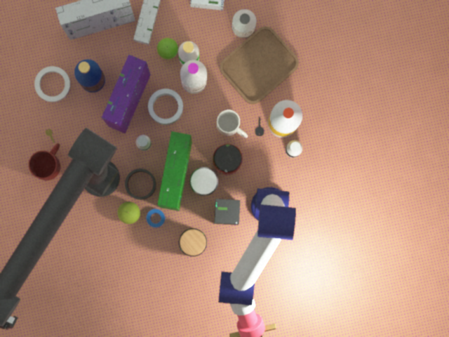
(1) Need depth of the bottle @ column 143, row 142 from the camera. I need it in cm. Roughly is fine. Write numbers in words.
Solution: Four hundred five centimetres.
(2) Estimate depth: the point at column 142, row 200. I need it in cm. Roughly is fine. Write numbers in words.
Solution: Four hundred thirteen centimetres.
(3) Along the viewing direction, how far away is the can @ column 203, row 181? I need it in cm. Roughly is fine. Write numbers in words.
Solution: Four hundred ten centimetres.
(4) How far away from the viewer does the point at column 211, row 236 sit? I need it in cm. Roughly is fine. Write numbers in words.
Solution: Four hundred thirteen centimetres.
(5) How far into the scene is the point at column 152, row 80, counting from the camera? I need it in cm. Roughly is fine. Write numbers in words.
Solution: Four hundred fifteen centimetres.
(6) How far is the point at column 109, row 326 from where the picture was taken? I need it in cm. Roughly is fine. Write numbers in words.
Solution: Four hundred eleven centimetres.
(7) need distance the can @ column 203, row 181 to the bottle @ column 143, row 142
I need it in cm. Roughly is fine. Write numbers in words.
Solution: Twenty-two centimetres.
